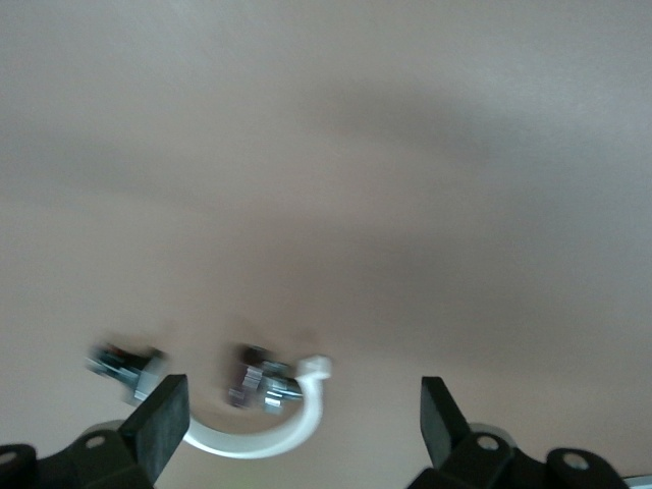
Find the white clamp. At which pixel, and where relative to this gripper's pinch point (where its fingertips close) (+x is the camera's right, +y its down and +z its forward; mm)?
[267, 436], offset (-61, 155, 291)

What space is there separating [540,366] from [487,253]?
6.51 inches

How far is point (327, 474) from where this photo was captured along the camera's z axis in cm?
49.7

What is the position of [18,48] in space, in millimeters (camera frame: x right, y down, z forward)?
(-219, -141, 277)

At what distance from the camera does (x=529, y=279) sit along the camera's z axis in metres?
0.383

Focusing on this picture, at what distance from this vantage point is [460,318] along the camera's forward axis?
0.399 m

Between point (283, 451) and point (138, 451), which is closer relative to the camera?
point (138, 451)

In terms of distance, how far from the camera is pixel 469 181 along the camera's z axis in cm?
33.7

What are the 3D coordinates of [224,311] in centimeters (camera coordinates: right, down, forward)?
(-10.1, 6.0, 38.2)

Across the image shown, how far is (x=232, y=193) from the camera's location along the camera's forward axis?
0.331m

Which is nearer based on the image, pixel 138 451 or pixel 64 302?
pixel 138 451

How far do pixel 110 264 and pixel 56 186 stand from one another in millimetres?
78

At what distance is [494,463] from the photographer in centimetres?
9.7

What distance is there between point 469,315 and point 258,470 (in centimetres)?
32.3

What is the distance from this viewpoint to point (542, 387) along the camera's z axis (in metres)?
0.448

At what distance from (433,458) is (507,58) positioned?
28.6 cm

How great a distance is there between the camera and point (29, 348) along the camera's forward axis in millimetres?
391

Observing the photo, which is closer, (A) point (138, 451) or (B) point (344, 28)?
(A) point (138, 451)
